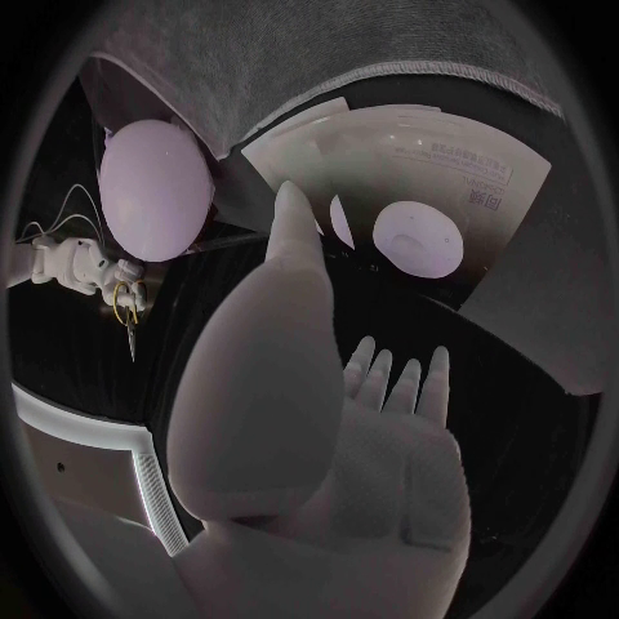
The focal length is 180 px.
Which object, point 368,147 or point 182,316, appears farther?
point 182,316

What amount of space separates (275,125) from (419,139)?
0.11 meters

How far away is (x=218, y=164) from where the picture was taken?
20.7 cm

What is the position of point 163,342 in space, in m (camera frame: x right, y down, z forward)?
(-1.273, 0.224, 1.173)

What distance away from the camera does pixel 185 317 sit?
1112mm

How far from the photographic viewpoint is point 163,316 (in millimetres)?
1132

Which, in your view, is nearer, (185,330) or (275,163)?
(275,163)

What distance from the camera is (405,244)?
0.497 ft

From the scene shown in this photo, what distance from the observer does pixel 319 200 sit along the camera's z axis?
17.0 cm

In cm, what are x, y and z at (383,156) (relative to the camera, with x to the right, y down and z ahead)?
(4.9, -8.4, 9.6)

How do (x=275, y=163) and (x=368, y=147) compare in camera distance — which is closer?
(x=368, y=147)

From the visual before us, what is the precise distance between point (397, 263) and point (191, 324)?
128.8 cm

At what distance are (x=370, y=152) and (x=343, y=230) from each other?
9.2 centimetres

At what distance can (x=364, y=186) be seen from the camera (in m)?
0.13

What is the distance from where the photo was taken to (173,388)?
102.6cm

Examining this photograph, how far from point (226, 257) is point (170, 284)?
1.933ft

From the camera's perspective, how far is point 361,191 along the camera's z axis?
0.13m
